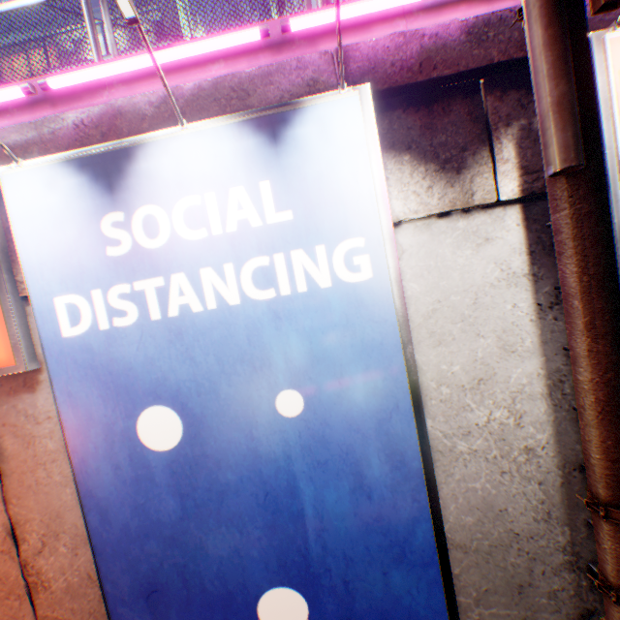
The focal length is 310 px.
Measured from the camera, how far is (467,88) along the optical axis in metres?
2.64

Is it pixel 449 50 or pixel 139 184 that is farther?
pixel 449 50

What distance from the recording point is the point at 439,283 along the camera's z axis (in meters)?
2.79

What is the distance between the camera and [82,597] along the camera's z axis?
3.20 metres

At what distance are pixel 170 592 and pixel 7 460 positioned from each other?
2.21 meters

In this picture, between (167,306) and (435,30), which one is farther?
(435,30)

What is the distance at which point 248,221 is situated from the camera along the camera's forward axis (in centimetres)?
218

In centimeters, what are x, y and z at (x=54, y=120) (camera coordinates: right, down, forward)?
(-219, -163, 266)

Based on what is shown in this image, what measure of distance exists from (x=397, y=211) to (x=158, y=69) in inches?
78.5

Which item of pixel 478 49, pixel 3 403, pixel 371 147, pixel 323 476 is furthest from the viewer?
pixel 3 403

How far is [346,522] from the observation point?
231 cm

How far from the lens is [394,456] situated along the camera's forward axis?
2252 millimetres

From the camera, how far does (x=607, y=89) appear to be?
6.64 feet

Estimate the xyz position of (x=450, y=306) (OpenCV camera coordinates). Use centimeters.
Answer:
(128, -3, 281)

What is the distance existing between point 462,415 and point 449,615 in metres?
1.49

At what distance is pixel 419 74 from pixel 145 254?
2562mm

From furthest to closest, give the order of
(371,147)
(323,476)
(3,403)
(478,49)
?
(3,403) → (478,49) → (323,476) → (371,147)

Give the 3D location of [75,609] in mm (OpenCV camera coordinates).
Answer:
(-2438, 3111, 3217)

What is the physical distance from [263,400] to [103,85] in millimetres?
3524

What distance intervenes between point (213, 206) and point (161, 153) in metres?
0.52

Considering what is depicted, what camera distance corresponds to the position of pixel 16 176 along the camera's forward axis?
7.33ft

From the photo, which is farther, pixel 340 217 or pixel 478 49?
pixel 478 49

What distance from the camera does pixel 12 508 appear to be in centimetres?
317
